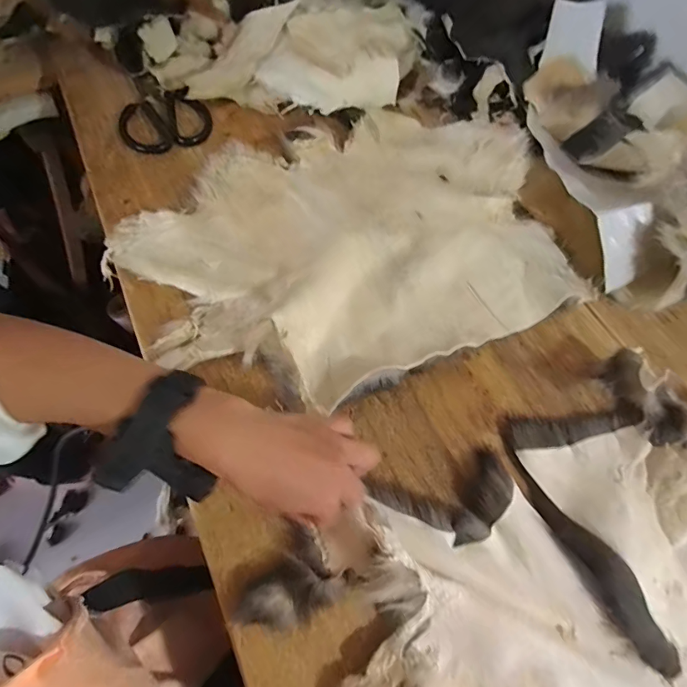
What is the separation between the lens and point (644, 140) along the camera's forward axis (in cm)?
45.7

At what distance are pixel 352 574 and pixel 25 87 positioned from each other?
0.794 m

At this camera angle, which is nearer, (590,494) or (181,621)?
(590,494)

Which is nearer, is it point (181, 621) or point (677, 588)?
point (677, 588)

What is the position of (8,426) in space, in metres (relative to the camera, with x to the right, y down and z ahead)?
(-0.206, 0.051, 0.264)

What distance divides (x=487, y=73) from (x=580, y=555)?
573 millimetres

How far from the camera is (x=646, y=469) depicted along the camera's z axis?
0.358 m

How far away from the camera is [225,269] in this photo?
440 mm

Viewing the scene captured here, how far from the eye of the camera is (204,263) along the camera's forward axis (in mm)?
443

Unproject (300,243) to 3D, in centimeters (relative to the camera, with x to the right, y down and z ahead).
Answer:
(-4.5, -10.5, 45.1)

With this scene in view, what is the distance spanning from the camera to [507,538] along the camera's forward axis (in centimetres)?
33.1

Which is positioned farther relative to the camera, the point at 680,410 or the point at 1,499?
the point at 1,499

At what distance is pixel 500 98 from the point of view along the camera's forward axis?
589 mm

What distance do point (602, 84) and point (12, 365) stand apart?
0.705 metres

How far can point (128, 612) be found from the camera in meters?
0.387

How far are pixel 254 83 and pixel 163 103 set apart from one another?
0.400ft

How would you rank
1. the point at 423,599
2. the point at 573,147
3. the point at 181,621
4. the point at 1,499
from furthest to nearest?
1. the point at 1,499
2. the point at 573,147
3. the point at 181,621
4. the point at 423,599

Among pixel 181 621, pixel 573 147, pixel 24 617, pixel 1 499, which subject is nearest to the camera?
pixel 24 617

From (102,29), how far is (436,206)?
485 millimetres

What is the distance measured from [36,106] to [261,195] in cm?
42.8

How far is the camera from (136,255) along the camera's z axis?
44.8cm

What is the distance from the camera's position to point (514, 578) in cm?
31.8

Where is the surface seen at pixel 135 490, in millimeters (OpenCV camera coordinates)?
(-608, 428, 1254)
